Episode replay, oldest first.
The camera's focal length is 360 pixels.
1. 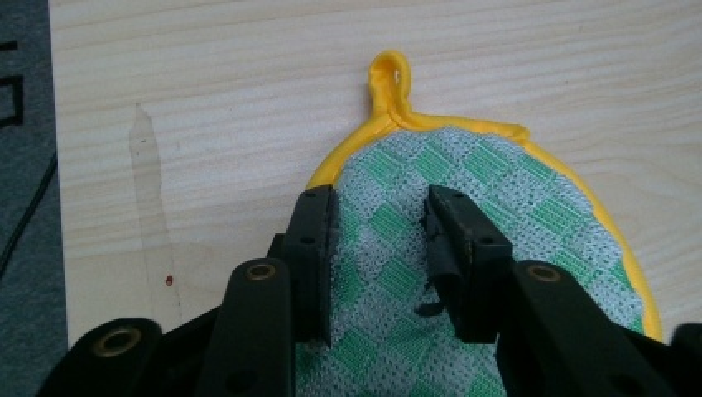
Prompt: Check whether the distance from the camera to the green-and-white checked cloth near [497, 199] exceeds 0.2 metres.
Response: Nope.

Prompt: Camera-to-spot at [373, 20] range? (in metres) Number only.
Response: 0.149

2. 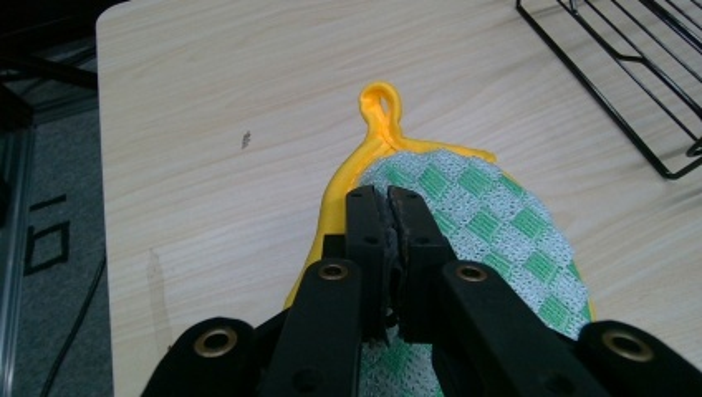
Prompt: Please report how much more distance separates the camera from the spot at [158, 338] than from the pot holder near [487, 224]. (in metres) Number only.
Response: 0.078

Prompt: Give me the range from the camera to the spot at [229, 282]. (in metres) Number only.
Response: 0.232

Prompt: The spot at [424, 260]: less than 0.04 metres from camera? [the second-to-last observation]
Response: Nope.

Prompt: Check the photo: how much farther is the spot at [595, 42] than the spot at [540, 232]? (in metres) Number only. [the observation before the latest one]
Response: 0.052

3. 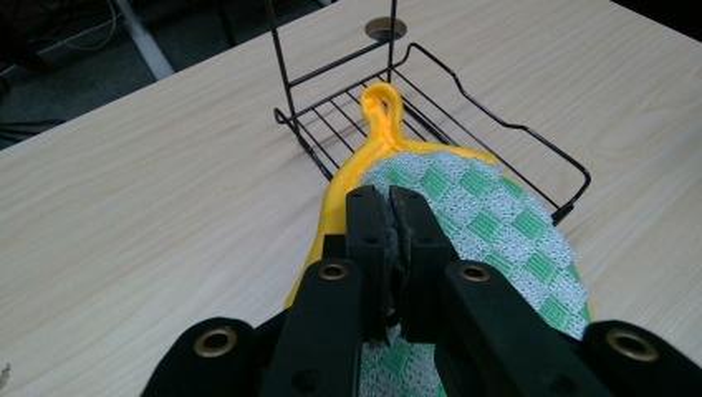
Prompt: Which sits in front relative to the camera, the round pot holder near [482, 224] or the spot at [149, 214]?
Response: round pot holder near [482, 224]

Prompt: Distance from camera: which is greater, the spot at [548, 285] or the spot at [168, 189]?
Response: spot at [168, 189]

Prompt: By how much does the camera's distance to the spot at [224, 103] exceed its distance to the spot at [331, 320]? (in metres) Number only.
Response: 0.305

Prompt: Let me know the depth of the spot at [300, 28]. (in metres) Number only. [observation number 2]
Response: 0.330

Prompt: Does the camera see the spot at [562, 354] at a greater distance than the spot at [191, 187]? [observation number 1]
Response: Nope.

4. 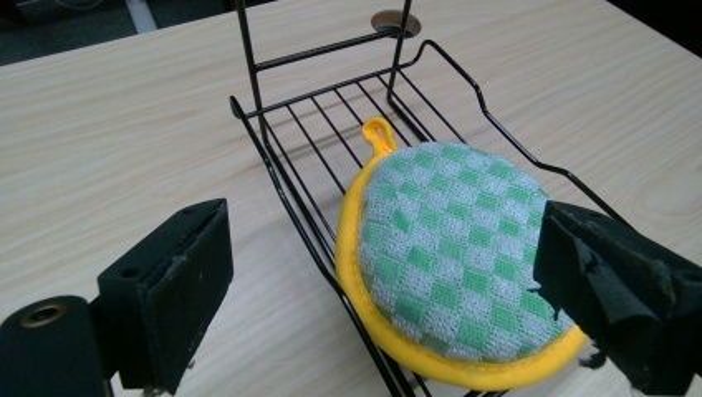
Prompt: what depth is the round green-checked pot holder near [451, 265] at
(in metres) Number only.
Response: 0.145

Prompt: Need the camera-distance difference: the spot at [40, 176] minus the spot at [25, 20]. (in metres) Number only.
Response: -0.975

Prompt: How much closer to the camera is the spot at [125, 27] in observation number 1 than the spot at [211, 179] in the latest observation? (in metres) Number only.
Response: 0.095

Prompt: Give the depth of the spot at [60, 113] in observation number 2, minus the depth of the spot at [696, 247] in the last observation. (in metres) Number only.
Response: 0.976

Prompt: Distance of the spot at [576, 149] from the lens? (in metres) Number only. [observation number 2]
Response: 0.258

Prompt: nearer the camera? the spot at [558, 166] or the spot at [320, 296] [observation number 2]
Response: spot at [320, 296]

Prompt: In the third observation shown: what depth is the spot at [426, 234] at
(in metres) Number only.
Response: 0.086

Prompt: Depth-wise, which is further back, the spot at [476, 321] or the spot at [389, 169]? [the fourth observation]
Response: spot at [389, 169]

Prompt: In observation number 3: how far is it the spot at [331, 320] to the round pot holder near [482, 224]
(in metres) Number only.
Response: 0.098

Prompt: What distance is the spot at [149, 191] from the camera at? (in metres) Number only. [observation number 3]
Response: 0.312

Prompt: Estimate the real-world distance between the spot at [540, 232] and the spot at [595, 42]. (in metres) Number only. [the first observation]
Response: 0.106

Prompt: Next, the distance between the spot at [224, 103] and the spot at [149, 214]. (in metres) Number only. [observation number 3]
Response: 0.134

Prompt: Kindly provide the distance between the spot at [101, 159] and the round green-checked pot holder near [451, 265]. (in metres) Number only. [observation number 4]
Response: 0.237

